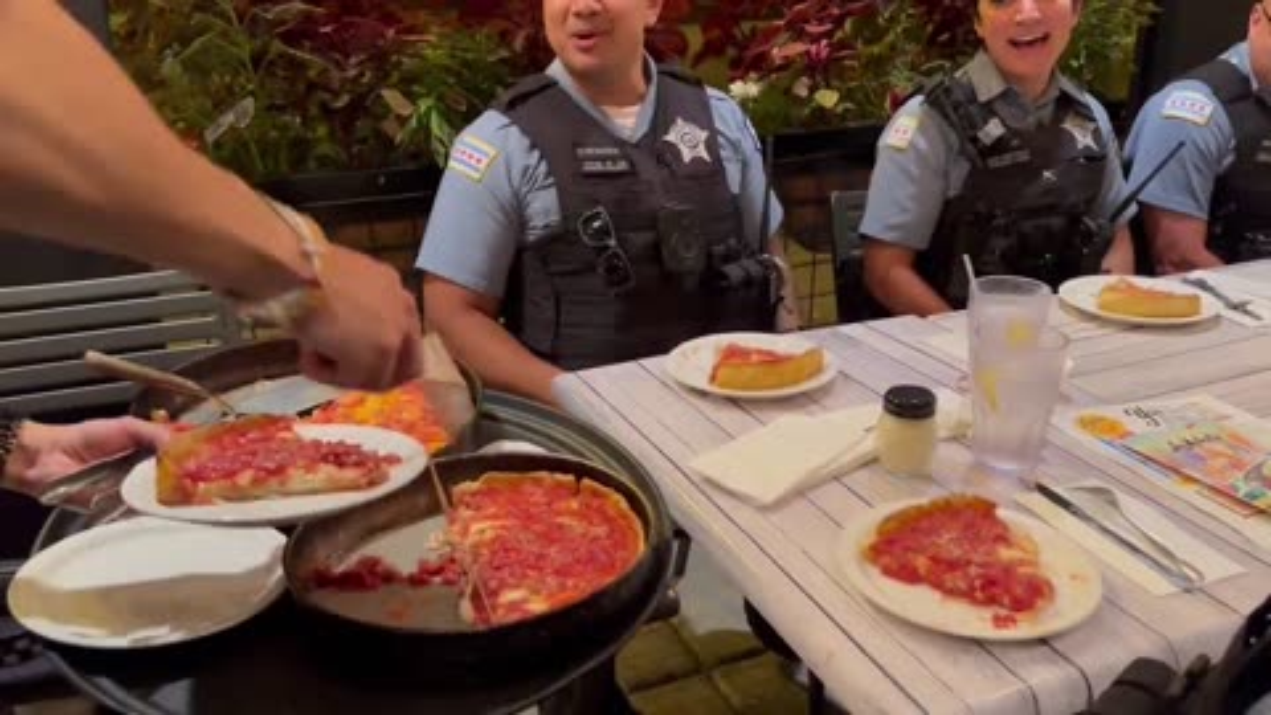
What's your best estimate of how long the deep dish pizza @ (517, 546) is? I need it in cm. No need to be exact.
26
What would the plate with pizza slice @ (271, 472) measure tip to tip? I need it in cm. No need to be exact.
25
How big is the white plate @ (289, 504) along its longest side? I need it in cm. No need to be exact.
24
